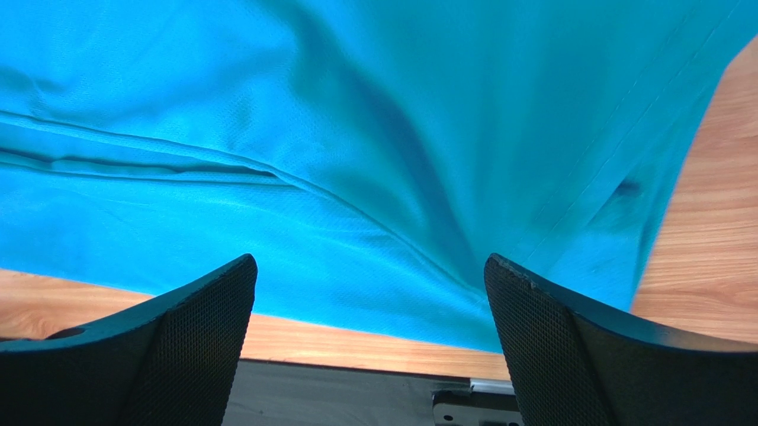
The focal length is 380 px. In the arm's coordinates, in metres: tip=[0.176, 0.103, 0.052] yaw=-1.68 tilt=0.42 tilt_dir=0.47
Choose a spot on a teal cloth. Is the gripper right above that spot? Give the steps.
Teal cloth: pixel (377, 139)
Where the gripper would land: (394, 204)
Offset right in the picture ≈ -0.008 m
Offset up in the picture ≈ 0.031 m
Picture right, in the arm's axes = (cos(yaw), sin(yaw)) = (cos(-1.68), sin(-1.68)) = (-0.109, -0.994)
Picture up, in the arm's axes = (-sin(yaw), cos(yaw)) = (0.994, -0.109)
Move = offset right × picture right + offset up × picture up = -0.008 × (-0.109, -0.994) + 0.031 × (0.994, -0.109) = (0.032, 0.005) m
Target = tip + move = (0.176, 0.103) + (0.032, 0.005) = (0.208, 0.108) m
Length of the move = √(0.032² + 0.005²) = 0.032 m
Lined up (within 0.02 m)? 0.032 ≥ 0.02, so no
